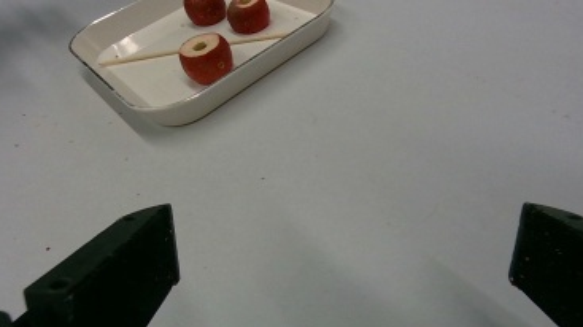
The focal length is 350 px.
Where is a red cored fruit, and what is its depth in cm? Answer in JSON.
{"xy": [205, 53], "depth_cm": 19.4}
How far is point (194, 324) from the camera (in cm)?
12.5
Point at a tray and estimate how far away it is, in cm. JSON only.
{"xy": [148, 27], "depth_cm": 27.4}
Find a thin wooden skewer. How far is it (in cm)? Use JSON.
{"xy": [138, 57], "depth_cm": 24.5}
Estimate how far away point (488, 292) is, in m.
0.116
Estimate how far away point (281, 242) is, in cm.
14.0
